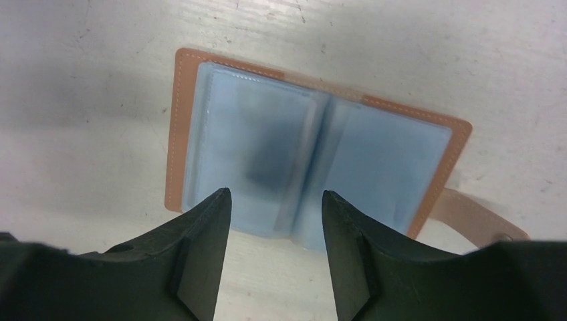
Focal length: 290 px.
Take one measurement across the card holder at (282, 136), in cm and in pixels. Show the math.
Actual span ≈ 19.7 cm
Edges: (171, 126), (490, 211)
Span in pixels = √((490 - 171)² + (211 - 126)²) = 330 px
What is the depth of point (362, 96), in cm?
15.6
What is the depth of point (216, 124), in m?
0.158
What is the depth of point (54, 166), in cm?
19.6
